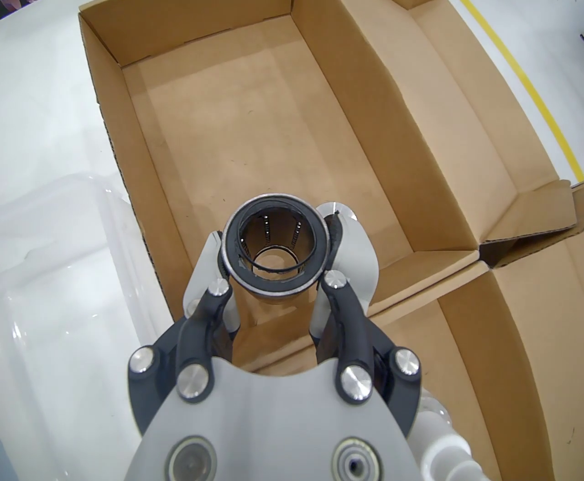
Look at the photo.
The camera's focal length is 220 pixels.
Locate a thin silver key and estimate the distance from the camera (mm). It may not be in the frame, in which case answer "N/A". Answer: N/A
Depth of the bearing from the viewer (mm)? Roughly is fine. It may not be in the frame, in which case answer "N/A". Answer: 110 millimeters
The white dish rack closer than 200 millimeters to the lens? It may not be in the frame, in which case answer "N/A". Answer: N/A
